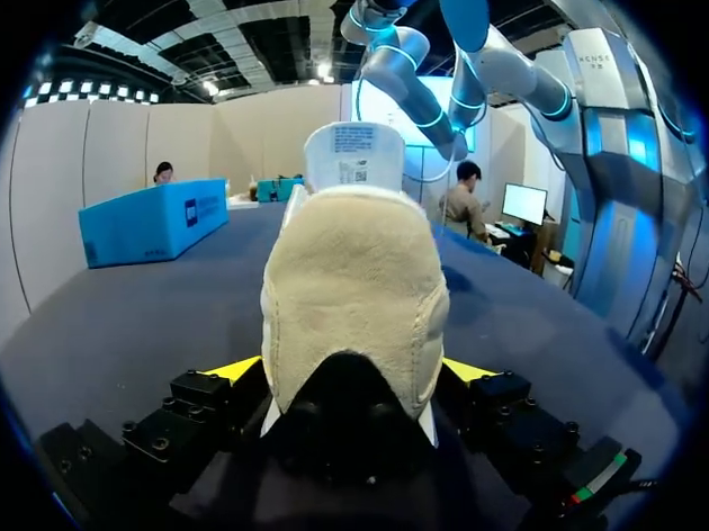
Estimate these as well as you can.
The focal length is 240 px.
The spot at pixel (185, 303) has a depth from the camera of 8.7 in.
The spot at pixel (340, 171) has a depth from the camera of 6.7 in.
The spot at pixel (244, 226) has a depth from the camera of 23.4 in.
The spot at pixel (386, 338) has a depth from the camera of 2.5 in.
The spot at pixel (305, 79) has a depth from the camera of 177.2 in.
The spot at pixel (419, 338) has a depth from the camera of 2.5 in.
